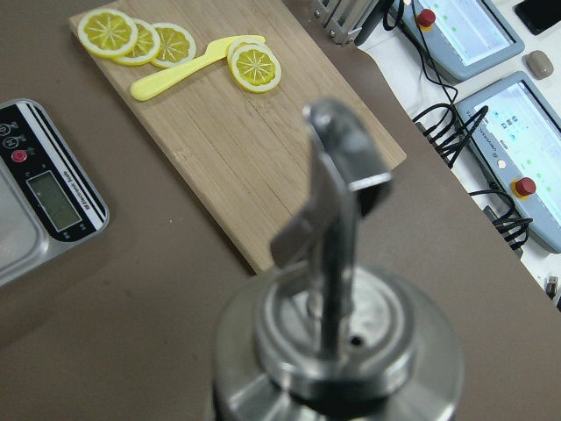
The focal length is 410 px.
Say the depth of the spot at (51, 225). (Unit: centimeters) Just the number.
34.4
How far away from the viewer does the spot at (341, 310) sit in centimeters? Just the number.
12.8
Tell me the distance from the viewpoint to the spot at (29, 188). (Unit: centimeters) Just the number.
34.7
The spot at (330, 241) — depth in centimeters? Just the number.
11.3
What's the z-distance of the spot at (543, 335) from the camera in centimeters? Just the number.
49.4
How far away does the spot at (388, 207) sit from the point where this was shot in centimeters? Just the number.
48.2
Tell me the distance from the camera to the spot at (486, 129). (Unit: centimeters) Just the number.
68.2
